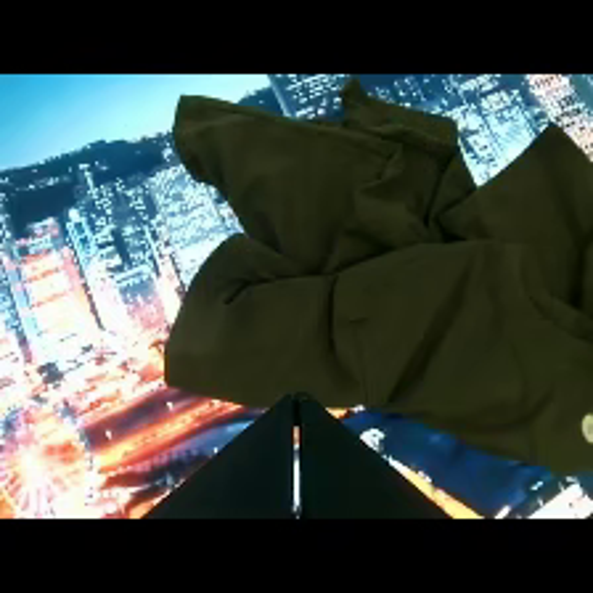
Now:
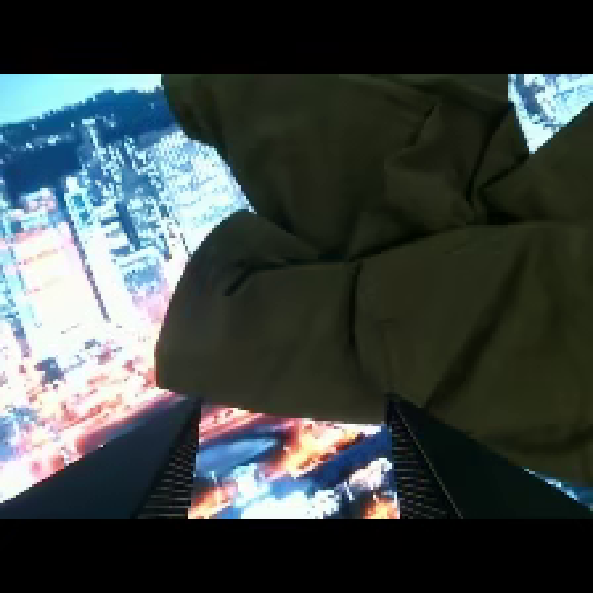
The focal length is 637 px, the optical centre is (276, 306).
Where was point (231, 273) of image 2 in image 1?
[229, 287]
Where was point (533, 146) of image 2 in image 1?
[479, 182]
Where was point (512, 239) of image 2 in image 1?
[460, 254]
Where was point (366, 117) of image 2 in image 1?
[340, 162]
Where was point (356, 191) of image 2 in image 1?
[332, 220]
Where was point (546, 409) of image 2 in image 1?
[494, 392]
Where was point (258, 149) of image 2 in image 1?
[251, 187]
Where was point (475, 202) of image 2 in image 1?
[430, 227]
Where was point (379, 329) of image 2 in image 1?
[353, 328]
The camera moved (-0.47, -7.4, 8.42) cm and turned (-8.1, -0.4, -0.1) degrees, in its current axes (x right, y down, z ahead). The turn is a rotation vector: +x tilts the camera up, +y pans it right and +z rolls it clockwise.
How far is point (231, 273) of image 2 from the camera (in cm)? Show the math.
In image 1: (229, 287)
Lens distortion: small
Corrected for the turn = (229, 287) rotated by (8.1, 0.4, 0.1) degrees = (233, 196)
Shift in y = 196 - 273 = -77 px
Pixels from centre = 196 - 306 = -110 px
Depth = (focal length × move down - pixels from centre × move ahead) / shift = (637 × (-7.4) - (-110) × 8.42) / (-77) = (-4713.8 - (-926.2)) / (-77) = -3787.6 / (-77) = 49.2 cm
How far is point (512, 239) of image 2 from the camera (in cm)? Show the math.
In image 1: (460, 254)
Lens distortion: small
Corrected for the turn = (460, 254) rotated by (8.1, 0.4, 0.1) degrees = (469, 162)
Shift in y = 162 - 239 = -77 px
Pixels from centre = 162 - 306 = -144 px
Depth = (focal length × move down - pixels from centre × move ahead) / shift = (637 × (-7.4) - (-144) × 8.42) / (-77) = (-4713.8 - (-1212.48)) / (-77) = -3501.32 / (-77) = 45.5 cm
